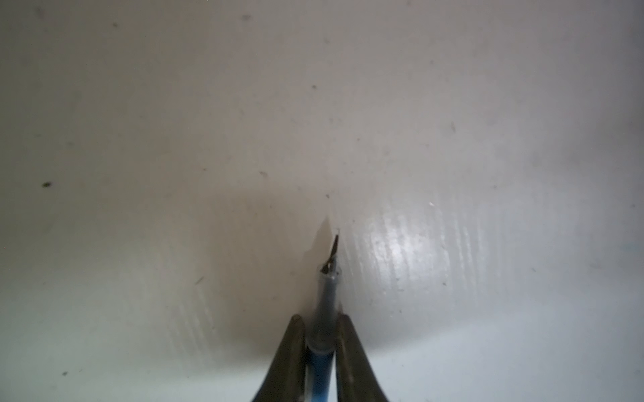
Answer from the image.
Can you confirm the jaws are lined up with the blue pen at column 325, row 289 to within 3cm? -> yes
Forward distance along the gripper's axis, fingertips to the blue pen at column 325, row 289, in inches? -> Something like 0.3in.
